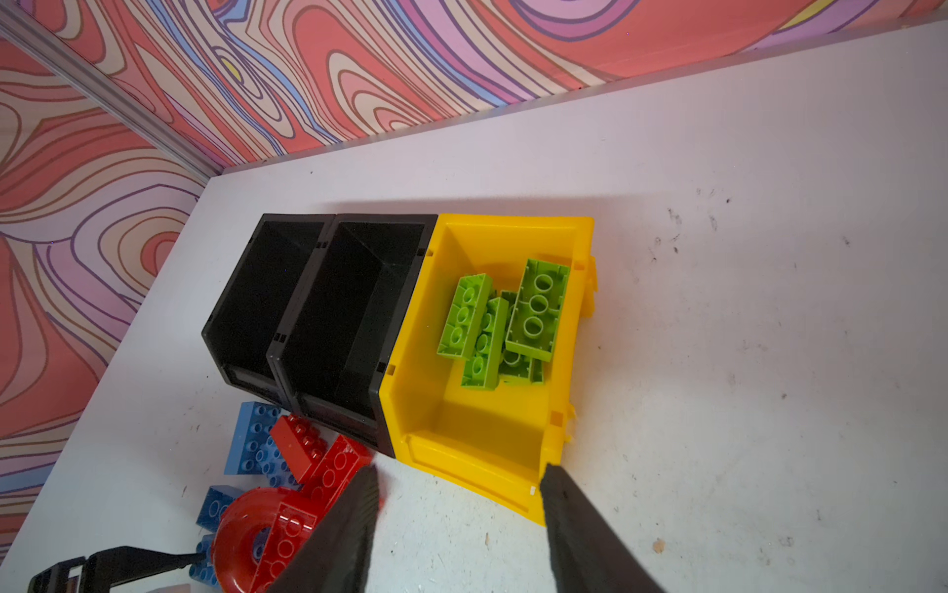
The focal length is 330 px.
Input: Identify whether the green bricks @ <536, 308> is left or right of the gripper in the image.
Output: Right
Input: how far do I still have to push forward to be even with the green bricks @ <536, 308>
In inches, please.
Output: About 6.0 inches
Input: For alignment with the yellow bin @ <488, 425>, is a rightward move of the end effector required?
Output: Yes
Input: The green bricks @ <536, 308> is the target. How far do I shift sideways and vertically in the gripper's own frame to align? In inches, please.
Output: Right: 2.1 inches; down: 1.1 inches
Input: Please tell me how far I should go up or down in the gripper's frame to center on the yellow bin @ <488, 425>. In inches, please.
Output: Down: 4.7 inches
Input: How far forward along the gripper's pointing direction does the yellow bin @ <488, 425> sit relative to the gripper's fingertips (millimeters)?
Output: About 136 millimeters
